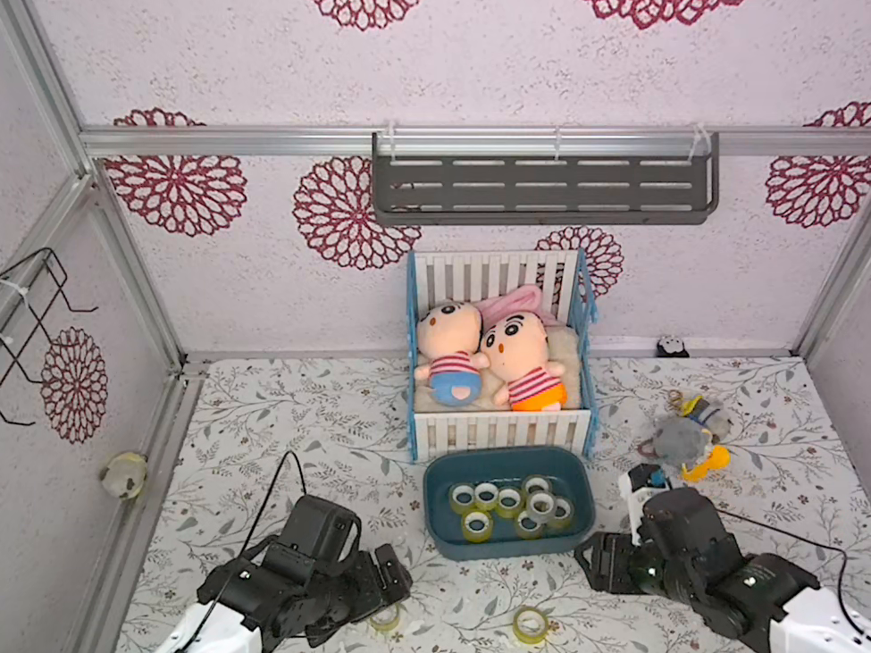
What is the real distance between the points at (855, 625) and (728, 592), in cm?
9.8
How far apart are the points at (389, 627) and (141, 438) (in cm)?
60.2
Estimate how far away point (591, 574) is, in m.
0.758
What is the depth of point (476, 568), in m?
0.966
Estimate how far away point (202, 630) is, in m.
0.530
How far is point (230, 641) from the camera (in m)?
0.527
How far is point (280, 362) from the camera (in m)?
1.234
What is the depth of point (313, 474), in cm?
107.6
